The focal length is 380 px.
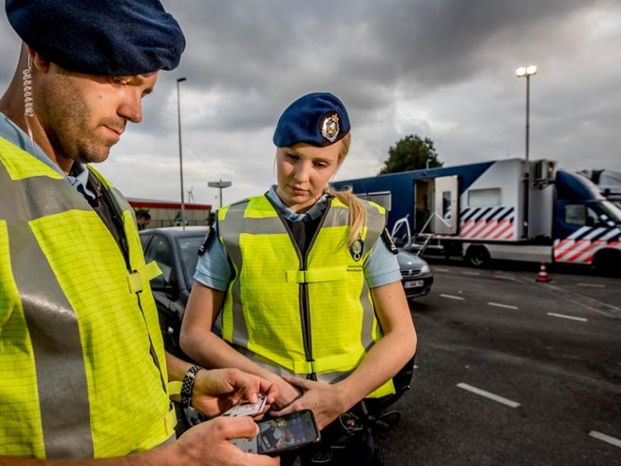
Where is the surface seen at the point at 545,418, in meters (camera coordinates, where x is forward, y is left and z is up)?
(3.42, -2.06, -1.63)

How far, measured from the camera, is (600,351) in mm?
5062

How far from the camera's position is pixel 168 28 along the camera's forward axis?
3.30 ft

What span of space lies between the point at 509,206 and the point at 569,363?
307 inches

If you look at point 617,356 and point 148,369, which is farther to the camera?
point 617,356

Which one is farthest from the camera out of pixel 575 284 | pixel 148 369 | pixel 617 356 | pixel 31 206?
pixel 575 284

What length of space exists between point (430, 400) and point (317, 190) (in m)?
2.99

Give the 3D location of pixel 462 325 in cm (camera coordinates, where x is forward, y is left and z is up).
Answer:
(619, -243, -149)

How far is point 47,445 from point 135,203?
38.9 metres

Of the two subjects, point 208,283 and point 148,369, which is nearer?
point 148,369

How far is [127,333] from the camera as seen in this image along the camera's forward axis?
34.8 inches

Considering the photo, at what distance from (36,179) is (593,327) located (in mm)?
7422

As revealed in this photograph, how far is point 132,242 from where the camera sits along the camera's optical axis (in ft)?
3.63

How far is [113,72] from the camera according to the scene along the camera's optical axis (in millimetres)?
906

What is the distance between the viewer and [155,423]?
37.3 inches

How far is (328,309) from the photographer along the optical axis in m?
1.50

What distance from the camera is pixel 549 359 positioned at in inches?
189

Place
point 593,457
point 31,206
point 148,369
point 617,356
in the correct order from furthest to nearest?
point 617,356 → point 593,457 → point 148,369 → point 31,206

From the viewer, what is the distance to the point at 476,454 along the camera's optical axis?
9.47 feet

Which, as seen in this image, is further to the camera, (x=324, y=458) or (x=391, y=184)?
(x=391, y=184)

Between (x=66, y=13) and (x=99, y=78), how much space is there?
14 centimetres

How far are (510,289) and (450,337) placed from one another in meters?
4.27

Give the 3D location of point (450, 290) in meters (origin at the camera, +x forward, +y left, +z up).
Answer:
(8.98, -3.25, -1.34)
